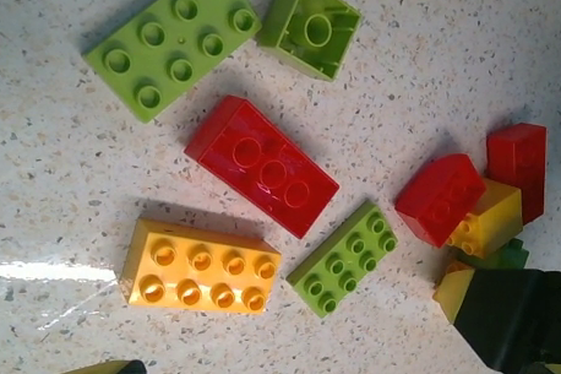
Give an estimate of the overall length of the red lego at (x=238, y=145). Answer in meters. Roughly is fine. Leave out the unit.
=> 0.07
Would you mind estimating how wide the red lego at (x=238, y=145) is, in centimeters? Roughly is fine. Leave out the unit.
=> 3
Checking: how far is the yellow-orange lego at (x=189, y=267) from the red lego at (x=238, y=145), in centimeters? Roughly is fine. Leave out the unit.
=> 6
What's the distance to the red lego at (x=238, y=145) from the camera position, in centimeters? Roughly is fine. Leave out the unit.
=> 19
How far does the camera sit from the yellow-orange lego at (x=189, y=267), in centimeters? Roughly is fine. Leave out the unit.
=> 20
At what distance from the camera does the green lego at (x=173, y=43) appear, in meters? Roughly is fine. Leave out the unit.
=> 0.18
